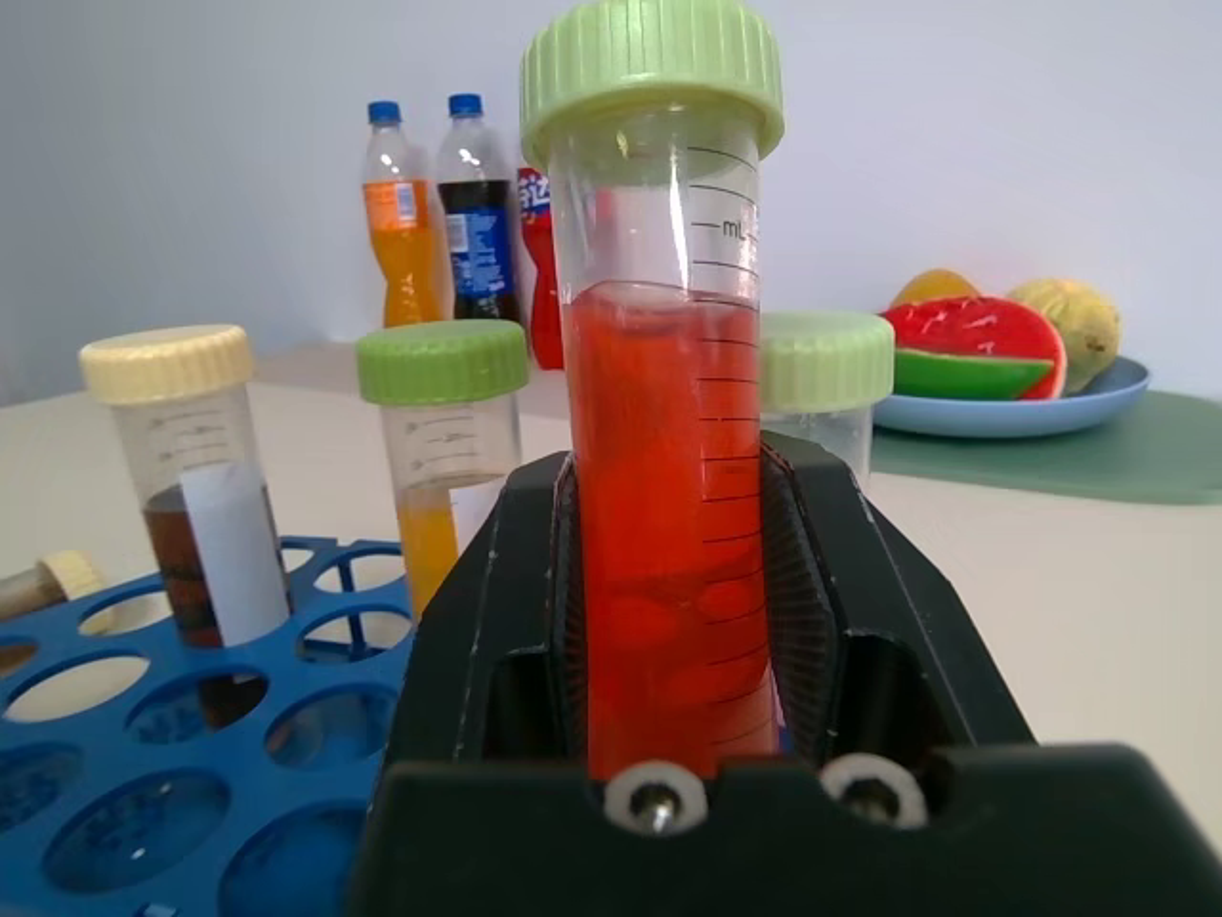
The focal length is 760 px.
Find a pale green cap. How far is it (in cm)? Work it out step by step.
Position in the image: (472, 358)
Opposite edges: (360, 370), (525, 354)
Apparent size = √((525 − 360)² + (370 − 354)²) = 166 px
True size ≈ 3.2 cm
Distance = focal length × true size ÷ apparent size = 760 × 3.2 ÷ 166 = 14.7 cm
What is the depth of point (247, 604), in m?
0.18
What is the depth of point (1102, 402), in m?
0.39
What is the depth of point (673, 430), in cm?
9.0
